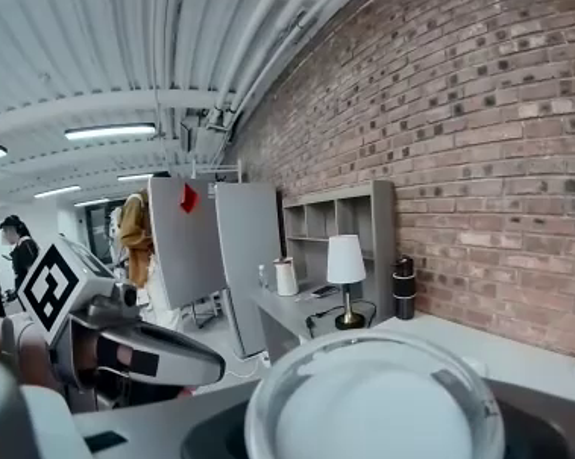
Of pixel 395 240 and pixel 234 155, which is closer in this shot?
pixel 395 240

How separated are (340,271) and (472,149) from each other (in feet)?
2.122

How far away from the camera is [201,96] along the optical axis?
2925 mm

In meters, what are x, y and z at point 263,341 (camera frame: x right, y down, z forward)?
(-0.260, 0.978, 1.968)

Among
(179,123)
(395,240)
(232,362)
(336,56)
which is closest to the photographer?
(395,240)

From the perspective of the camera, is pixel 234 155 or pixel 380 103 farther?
pixel 234 155

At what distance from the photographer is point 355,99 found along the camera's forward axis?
112.9cm

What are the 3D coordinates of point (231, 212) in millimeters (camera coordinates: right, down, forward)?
(-442, -133, 1908)

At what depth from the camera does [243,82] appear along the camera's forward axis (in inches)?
83.77

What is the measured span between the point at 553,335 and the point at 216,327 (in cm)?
298.5

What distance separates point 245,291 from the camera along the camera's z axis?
6.347ft

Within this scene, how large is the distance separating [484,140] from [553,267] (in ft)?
1.527

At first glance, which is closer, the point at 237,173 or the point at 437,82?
the point at 437,82

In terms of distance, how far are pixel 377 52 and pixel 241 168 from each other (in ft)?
8.612

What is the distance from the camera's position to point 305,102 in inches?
64.01

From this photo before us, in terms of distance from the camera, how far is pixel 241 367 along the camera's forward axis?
1807 millimetres

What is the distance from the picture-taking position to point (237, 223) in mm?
1927

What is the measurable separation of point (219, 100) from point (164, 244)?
1757 mm

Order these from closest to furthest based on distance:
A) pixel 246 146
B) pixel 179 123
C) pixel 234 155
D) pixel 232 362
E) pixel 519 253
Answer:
pixel 519 253, pixel 232 362, pixel 246 146, pixel 179 123, pixel 234 155

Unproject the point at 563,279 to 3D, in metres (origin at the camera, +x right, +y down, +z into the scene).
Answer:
(0.738, 0.114, 0.319)

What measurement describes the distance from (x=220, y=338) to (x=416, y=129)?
2.562m

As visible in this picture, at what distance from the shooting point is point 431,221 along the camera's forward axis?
29.95 inches

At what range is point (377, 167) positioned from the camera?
40.33 inches
